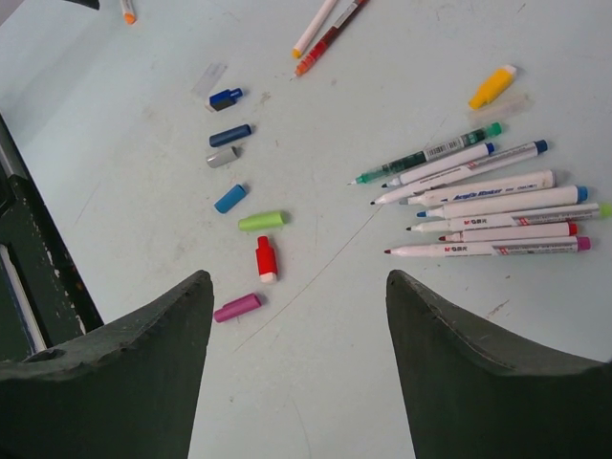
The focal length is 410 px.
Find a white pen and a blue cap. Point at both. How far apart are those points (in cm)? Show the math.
White pen: at (515, 155), depth ≈ 29.7 cm
Blue cap: at (236, 193), depth ≈ 37.8 cm
Offset across the image ≈ 21.6 cm
Depth offset = 37.8 − 29.7 = 8.1 cm
Total distance = √(offset across the image² + depth offset²) = √(21.6² + 8.1²) = 23.1 cm
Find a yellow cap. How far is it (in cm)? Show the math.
Pixel: (501, 80)
Edges: (472, 108), (513, 67)
Apparent size = √((513 − 472)² + (108 − 67)²) = 58 px
Actual size ≈ 4.2 cm
Distance = focal length × actual size ÷ apparent size = 410 × 4.2 ÷ 58 = 29.7 cm
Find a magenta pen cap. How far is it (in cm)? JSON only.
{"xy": [239, 306], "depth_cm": 34.2}
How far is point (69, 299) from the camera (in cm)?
42.2
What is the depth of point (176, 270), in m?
0.387
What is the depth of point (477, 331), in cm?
8.8
